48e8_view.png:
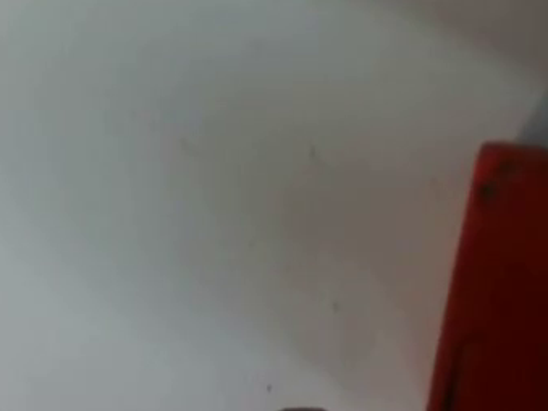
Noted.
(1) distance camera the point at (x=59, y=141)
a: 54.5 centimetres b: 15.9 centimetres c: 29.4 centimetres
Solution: b
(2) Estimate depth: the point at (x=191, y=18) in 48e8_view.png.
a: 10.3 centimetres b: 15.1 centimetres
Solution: b
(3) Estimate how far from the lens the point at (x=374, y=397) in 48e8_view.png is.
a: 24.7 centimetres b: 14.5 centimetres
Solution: b
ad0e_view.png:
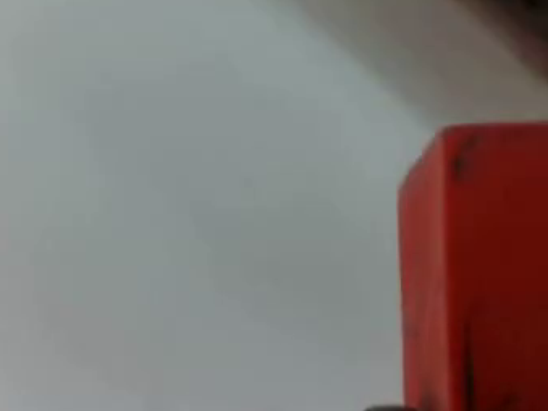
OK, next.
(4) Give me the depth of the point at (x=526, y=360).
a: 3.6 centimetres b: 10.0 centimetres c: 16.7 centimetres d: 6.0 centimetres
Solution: b
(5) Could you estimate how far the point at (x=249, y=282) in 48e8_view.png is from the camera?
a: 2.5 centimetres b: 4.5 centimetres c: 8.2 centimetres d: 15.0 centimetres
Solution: d
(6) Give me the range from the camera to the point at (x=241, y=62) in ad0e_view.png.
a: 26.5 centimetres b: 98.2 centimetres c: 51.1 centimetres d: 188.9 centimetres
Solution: a
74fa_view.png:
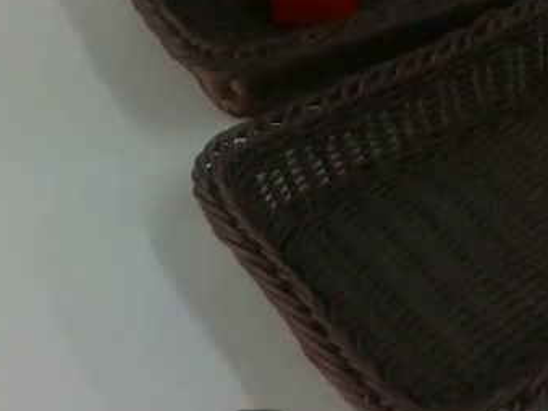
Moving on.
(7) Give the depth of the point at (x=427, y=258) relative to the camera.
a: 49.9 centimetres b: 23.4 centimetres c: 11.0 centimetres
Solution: a
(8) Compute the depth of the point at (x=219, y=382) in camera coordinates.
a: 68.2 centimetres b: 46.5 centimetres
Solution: b
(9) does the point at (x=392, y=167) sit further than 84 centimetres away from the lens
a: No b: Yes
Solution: a
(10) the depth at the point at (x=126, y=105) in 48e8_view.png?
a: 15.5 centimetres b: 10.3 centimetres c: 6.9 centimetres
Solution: a
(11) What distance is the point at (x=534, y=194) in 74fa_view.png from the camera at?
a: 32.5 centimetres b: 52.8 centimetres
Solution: b
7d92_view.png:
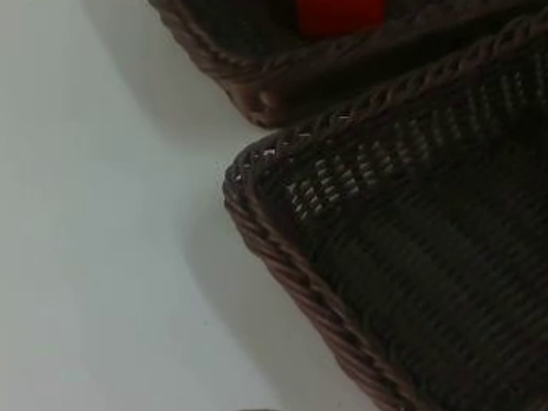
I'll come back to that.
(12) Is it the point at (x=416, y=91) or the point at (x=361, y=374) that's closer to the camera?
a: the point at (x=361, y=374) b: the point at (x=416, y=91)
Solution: a
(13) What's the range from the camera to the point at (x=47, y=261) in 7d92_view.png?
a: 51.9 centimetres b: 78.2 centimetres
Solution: a
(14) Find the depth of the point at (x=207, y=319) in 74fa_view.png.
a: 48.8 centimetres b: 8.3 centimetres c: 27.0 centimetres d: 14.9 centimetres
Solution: a
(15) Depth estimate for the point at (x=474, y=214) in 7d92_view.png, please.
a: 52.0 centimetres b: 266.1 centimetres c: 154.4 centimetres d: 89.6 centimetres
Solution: a
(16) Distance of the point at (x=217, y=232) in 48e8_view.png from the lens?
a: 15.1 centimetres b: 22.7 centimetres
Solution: a
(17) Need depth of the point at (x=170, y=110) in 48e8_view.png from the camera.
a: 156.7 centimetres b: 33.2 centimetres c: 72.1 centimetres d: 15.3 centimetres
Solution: d
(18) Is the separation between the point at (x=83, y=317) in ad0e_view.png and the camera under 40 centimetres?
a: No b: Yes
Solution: b
